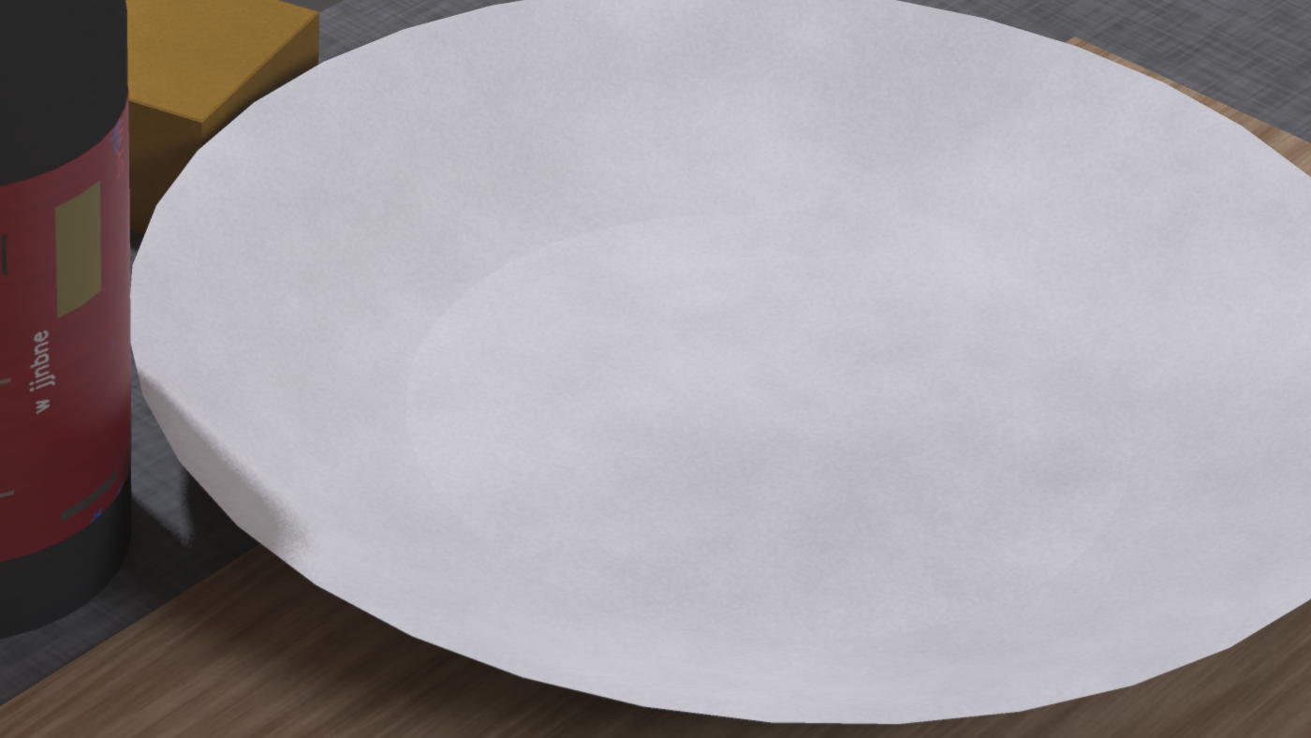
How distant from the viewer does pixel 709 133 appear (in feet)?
2.598

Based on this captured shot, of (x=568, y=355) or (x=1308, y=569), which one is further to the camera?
(x=568, y=355)

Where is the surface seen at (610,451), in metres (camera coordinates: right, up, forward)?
(-0.007, -0.014, 0.722)

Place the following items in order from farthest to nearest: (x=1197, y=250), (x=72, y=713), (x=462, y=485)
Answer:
1. (x=1197, y=250)
2. (x=462, y=485)
3. (x=72, y=713)

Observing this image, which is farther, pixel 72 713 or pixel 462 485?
pixel 462 485

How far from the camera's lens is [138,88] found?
0.763 metres

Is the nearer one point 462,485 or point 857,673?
point 857,673

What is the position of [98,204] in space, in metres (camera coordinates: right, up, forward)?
(-0.082, 0.024, 0.651)

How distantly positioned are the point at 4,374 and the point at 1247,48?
0.296 metres

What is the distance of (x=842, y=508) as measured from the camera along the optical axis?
2.339 ft

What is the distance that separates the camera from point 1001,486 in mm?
720

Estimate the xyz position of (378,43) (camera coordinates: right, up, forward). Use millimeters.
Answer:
(-49, 58, 783)

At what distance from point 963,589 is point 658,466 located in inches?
2.20

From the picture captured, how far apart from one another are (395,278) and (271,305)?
0.029 meters

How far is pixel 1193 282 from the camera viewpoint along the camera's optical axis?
0.758 metres

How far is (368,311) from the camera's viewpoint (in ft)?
2.441

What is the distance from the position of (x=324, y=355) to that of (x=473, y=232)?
1.91 inches

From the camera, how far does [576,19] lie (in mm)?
798

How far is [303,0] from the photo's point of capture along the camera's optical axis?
2.139m

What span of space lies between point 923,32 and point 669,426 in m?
0.111

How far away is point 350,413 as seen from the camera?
72.0cm

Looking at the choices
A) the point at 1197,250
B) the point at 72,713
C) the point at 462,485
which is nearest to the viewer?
the point at 72,713

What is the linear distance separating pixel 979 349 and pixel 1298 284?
55 mm
